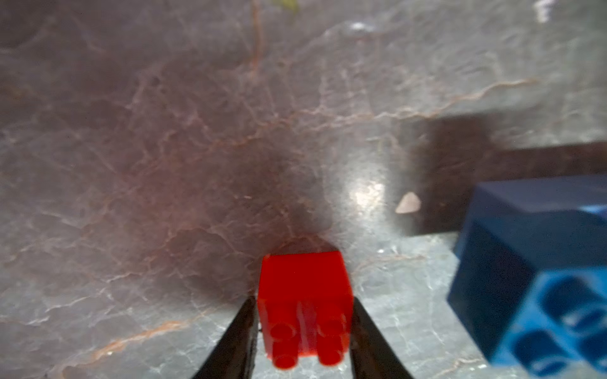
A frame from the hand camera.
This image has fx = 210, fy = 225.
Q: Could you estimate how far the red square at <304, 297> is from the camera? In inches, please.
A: About 2.8 in.
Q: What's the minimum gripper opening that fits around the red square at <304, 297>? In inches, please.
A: Approximately 1.3 in.
